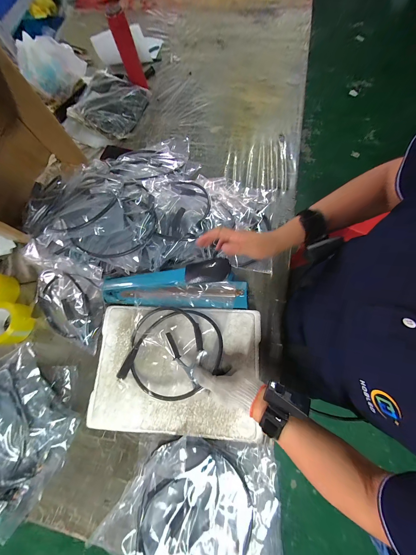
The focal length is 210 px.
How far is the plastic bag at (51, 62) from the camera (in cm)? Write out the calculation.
Edges: (15, 41), (75, 85)
Physical span ≈ 28.6 cm
Span in pixels = √((75 - 15)² + (85 - 41)²) = 74 px
Depth = focal length · physical span / span in pixels = 210 · 28.6 / 74 = 81.2 cm
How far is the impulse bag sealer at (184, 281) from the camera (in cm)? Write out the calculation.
Edges: (103, 283), (246, 283)
Physical span ≈ 38.1 cm
Span in pixels = 246 - 103 = 143 px
Depth = focal length · physical span / span in pixels = 210 · 38.1 / 143 = 56.0 cm
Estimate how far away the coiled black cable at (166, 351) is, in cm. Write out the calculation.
Edges: (117, 372), (225, 371)
Physical span ≈ 25.3 cm
Span in pixels = √((225 - 117)² + (372 - 371)²) = 108 px
Depth = focal length · physical span / span in pixels = 210 · 25.3 / 108 = 49.2 cm
